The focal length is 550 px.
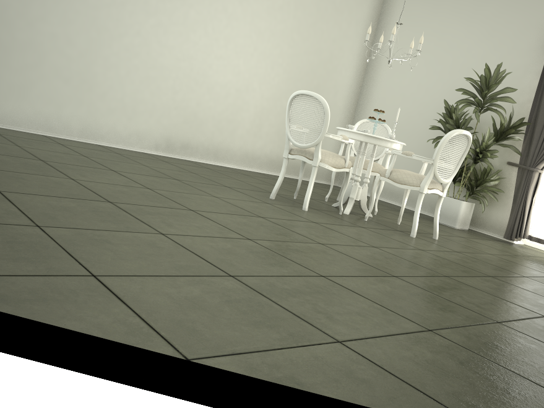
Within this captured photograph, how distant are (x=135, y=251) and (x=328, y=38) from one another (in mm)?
6481

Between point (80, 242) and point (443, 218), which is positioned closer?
point (80, 242)

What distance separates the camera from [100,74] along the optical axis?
596cm

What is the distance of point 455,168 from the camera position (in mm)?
5198

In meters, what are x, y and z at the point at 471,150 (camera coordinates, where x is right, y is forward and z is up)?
(2.40, 6.58, 0.64)

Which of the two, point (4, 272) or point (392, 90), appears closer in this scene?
point (4, 272)

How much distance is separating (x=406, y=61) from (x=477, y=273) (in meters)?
5.05

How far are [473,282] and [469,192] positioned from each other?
3506 millimetres

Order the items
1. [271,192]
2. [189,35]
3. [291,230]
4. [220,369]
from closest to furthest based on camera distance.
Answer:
[220,369], [291,230], [271,192], [189,35]

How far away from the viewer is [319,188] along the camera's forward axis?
7672 mm

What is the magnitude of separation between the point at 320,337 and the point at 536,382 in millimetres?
797

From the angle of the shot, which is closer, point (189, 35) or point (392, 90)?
point (189, 35)

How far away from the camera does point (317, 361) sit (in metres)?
1.69

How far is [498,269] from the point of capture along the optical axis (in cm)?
444

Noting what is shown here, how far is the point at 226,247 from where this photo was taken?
281 centimetres

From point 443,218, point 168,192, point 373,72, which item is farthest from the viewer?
point 373,72

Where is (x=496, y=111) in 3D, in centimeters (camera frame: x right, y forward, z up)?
(270, 653, 112)

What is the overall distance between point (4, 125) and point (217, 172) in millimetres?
2310

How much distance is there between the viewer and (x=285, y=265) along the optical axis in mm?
2772

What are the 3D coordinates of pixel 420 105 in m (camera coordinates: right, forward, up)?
(2.20, 8.00, 1.45)

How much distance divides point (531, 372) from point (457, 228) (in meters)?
4.95

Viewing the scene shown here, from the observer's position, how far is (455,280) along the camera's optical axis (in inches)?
138

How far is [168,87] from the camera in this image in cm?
655
